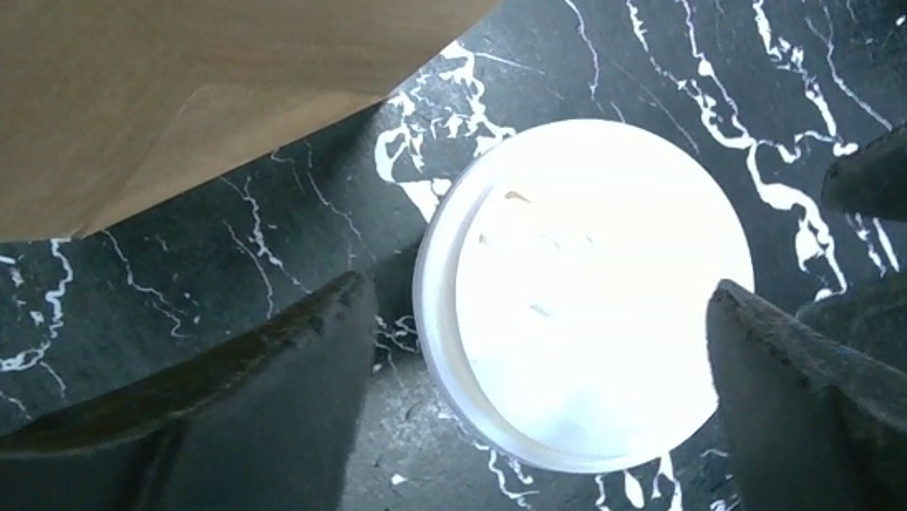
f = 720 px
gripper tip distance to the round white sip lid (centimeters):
3
